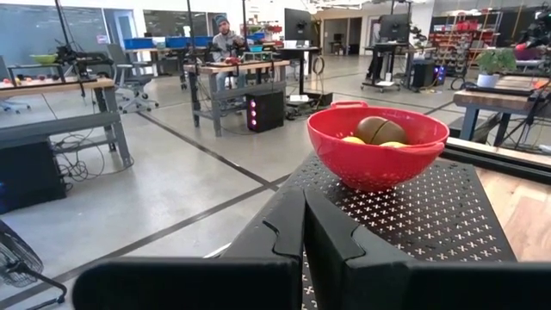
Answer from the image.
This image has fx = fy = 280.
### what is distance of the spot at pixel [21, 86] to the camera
around 219 cm

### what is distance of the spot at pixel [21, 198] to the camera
around 208 cm

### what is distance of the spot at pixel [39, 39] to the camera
around 430 cm

